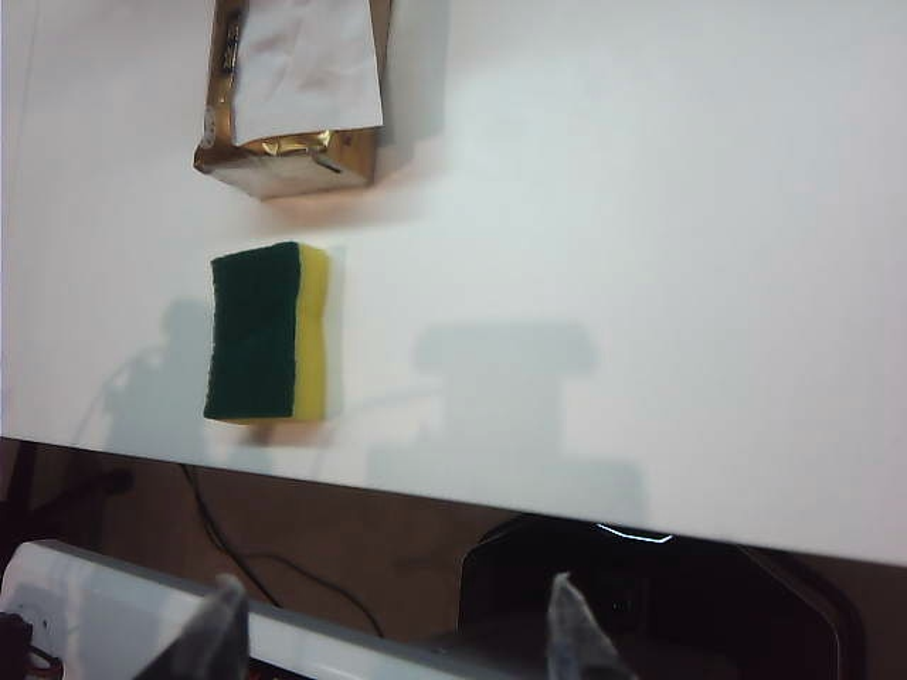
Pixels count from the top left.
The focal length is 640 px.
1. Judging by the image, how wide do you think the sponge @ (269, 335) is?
My estimate is 7.3 centimeters.
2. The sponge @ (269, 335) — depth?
Somewhere near 37.1 centimeters.
